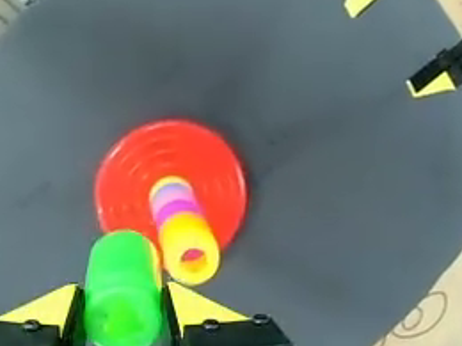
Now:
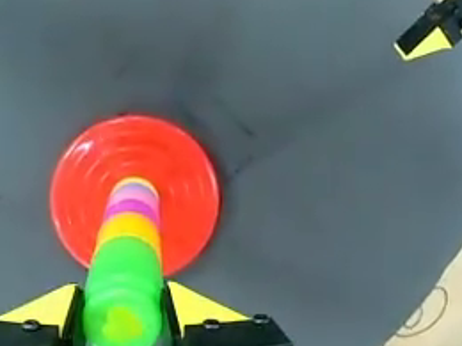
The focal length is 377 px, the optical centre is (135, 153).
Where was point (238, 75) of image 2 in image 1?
[269, 90]
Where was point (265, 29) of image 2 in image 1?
[295, 48]
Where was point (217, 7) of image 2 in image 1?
[253, 26]
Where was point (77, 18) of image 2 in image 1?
[124, 28]
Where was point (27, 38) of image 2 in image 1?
[77, 43]
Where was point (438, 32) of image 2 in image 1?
[444, 76]
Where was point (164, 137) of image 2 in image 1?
[200, 143]
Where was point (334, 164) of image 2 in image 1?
[348, 174]
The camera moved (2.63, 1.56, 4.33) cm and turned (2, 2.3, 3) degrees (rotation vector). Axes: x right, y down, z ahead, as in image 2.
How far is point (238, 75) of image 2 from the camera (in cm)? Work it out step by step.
Same point in image 1: (269, 90)
Lens distortion: too large to triangulate
Depth ~ 38.1 cm
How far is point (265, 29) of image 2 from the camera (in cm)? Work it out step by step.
Same point in image 1: (295, 48)
Lens distortion: too large to triangulate
Depth ~ 37.8 cm
